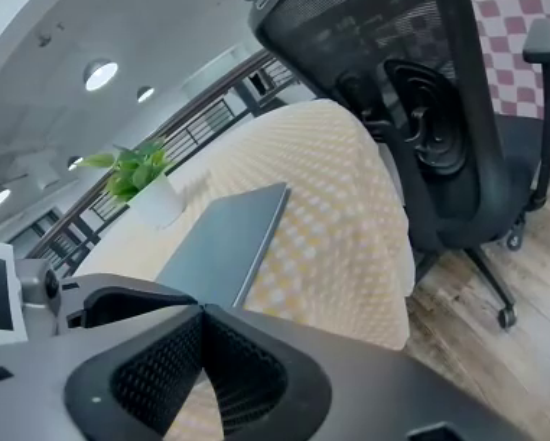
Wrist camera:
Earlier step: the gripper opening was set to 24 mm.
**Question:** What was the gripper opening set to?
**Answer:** 24 mm

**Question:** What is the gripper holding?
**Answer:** Nothing visible

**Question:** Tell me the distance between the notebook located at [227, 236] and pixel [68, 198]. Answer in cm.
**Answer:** They're about 574.8 centimetres apart.

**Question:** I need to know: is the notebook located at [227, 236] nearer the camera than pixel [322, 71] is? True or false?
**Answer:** true

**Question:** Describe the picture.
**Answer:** A gripper is in front of a table with a checkered cloth, a flat gray laptop-like object and a potted plant, with a black mesh office chair beside it.

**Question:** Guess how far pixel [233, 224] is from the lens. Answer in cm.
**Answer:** Approximately 26.8 centimetres.

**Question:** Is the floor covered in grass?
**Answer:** No, it looks like wood

